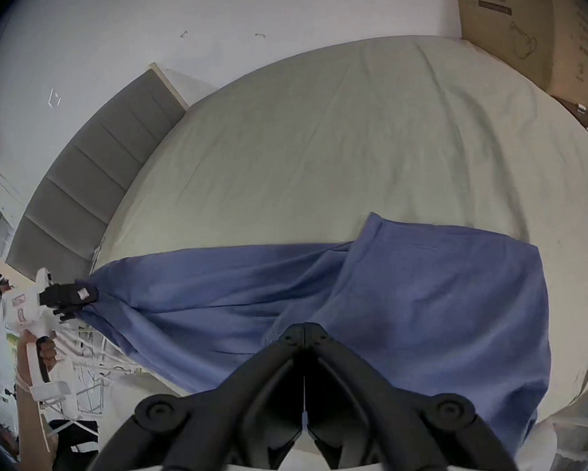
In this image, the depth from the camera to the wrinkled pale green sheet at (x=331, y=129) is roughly 30.2 cm.
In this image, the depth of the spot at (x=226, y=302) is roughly 21.5 cm.
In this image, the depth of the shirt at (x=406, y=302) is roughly 13.9 cm.
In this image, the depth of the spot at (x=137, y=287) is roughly 28.9 cm.
